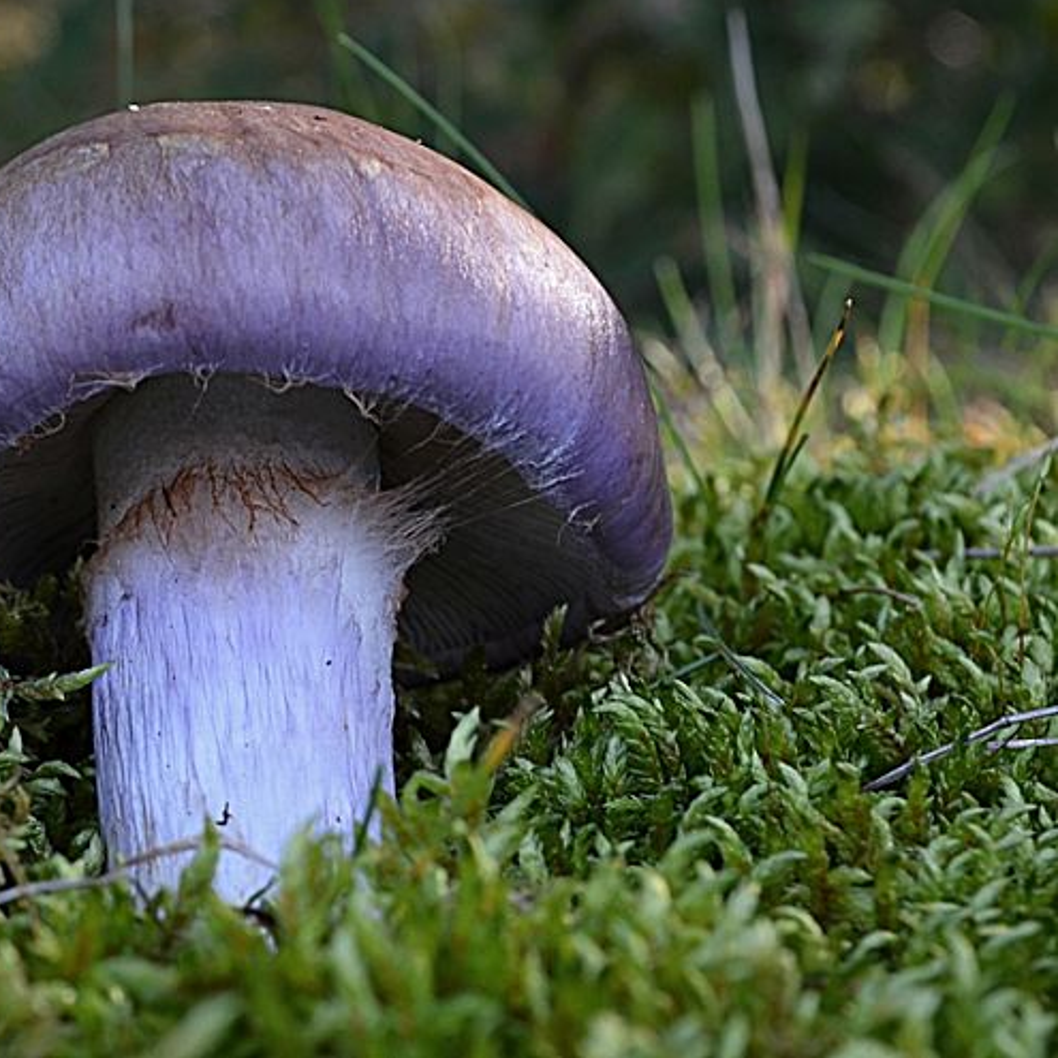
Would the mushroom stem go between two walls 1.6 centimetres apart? No.
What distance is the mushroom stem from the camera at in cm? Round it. Looks like 21 centimetres.
